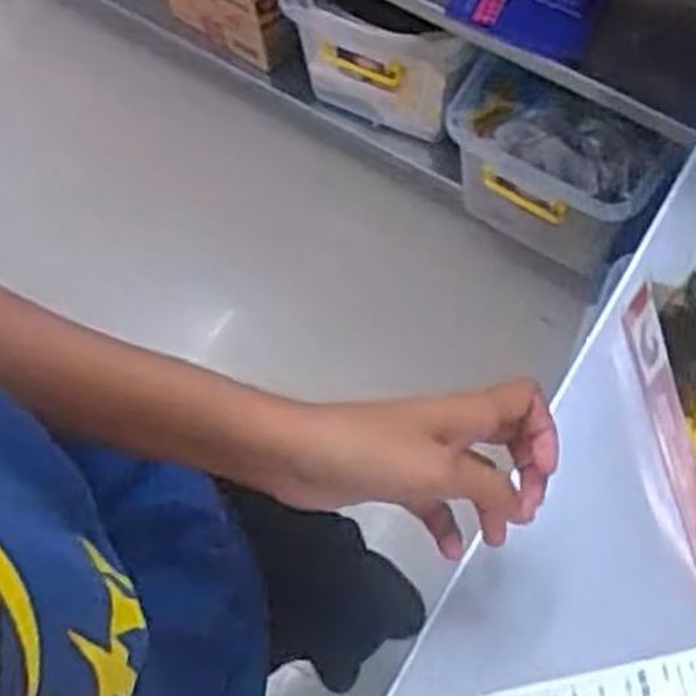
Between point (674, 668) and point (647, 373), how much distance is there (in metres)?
0.16

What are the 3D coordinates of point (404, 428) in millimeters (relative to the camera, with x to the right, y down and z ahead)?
(23, 31, 407)

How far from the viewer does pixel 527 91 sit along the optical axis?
1.25 m

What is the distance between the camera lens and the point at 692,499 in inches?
22.01

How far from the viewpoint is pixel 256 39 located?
1.58 metres

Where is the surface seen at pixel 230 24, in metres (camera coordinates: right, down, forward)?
(-0.184, -0.514, 1.608)

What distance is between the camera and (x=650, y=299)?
23.01 inches

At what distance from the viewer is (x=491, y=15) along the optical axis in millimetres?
1215

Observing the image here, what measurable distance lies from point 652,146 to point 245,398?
3.155 feet

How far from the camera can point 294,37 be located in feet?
4.89

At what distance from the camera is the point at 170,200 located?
2100 mm

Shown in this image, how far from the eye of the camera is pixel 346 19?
4.426 ft

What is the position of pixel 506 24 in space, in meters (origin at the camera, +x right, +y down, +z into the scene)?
(0.192, -0.395, 1.201)

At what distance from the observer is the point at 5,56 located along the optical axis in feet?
6.68

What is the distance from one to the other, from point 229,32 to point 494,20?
0.58m

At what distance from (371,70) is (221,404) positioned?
108.9cm
